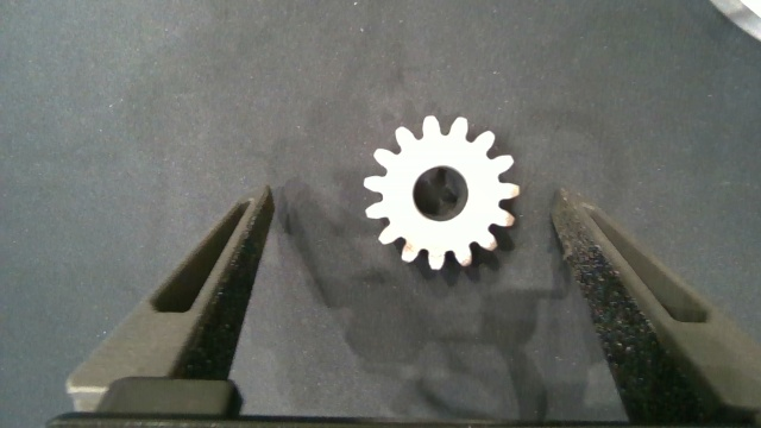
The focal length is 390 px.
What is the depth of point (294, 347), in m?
0.139
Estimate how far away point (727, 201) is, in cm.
12.5
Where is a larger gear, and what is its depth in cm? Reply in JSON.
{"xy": [440, 150], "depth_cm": 11.0}
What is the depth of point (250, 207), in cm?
11.3
